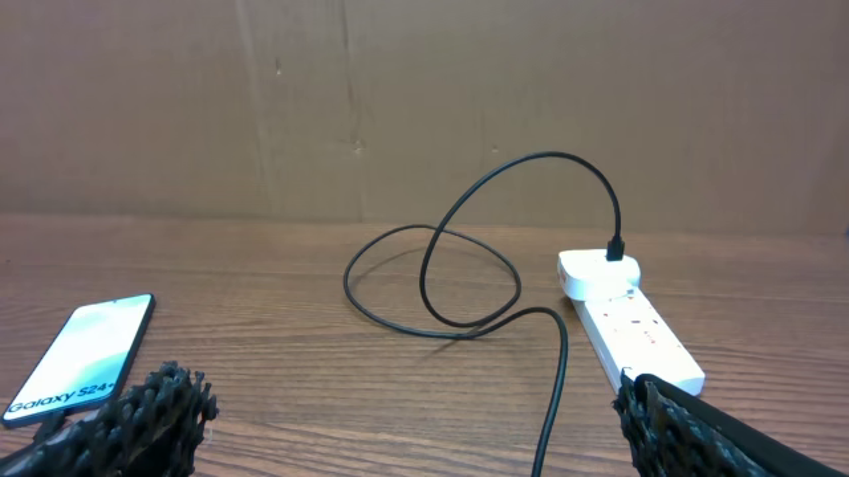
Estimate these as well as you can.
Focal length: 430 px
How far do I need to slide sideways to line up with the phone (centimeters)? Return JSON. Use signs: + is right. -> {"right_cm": -28.7}
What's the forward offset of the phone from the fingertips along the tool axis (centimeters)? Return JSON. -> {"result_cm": 20.1}
